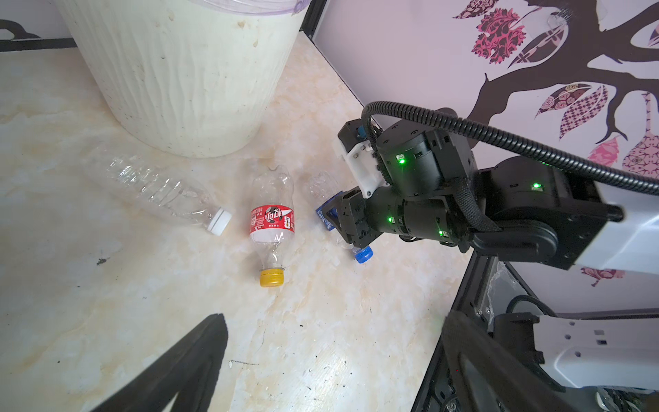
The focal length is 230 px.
[INFO] remaining gripper advance to the yellow cap at [271, 275]: 15.7 cm
[INFO] fingertips → the white cap at [223, 216]: 25.6 cm
[INFO] lateral gap from the fingertips to the yellow cap at [271, 275]: left by 7.6 cm
